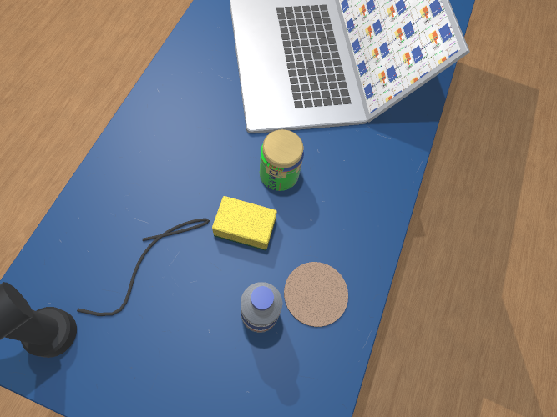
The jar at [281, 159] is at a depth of 68.5 centimeters.
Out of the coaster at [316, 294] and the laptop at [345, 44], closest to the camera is the coaster.
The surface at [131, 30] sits 175.0 centimeters from the camera.
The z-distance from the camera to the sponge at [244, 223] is 70.3 centimeters.
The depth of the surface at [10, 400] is 121.2 centimeters.
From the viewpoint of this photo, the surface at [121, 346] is 65.6 centimeters away.
